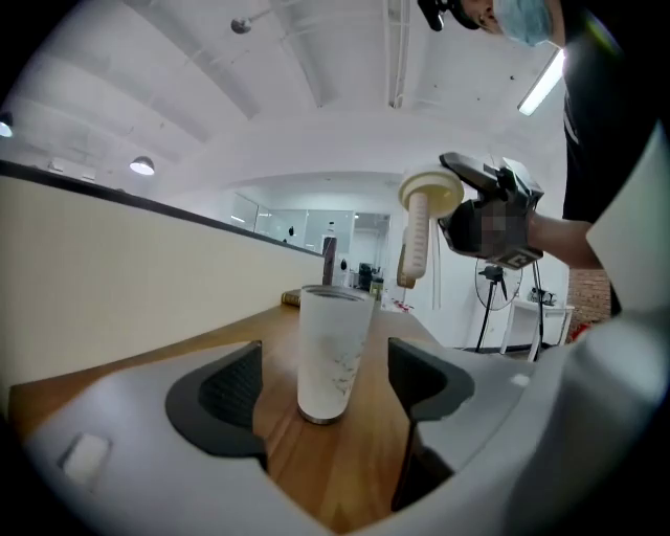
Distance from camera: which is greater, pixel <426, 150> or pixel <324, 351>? Pixel <426, 150>.
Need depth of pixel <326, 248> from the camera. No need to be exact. 1.9 meters.
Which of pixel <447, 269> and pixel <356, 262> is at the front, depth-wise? Pixel <447, 269>.
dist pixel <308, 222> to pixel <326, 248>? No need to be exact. 2.4 meters.
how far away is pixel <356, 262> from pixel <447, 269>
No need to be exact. 3.1 meters.
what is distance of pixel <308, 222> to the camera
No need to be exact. 4.0 meters.
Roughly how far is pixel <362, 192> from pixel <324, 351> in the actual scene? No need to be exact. 4.0 meters.
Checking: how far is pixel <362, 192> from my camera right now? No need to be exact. 3.6 meters.
